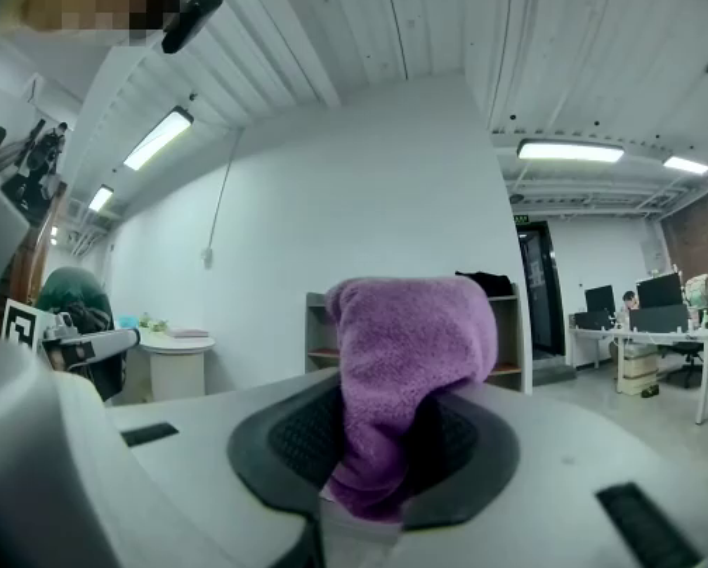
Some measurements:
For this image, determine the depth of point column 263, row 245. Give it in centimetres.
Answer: The depth is 130.8 cm.
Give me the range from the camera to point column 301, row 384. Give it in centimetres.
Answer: Maybe 8.8 cm.
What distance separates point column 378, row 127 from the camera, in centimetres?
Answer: The depth is 115.8 cm.
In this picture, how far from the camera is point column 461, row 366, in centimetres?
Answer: Maybe 7.9 cm.
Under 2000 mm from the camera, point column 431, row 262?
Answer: Yes.
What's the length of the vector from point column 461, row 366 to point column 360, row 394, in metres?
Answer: The distance is about 0.043 m.
